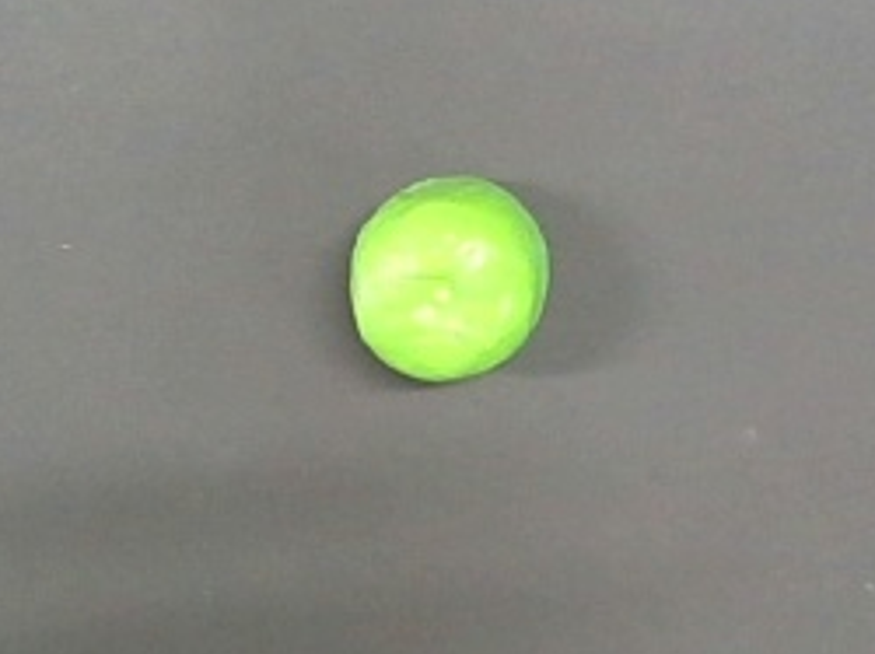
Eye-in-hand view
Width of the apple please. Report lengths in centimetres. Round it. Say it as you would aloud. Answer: Eight centimetres.
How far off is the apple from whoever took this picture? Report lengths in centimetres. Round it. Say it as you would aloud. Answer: Forty-nine centimetres.
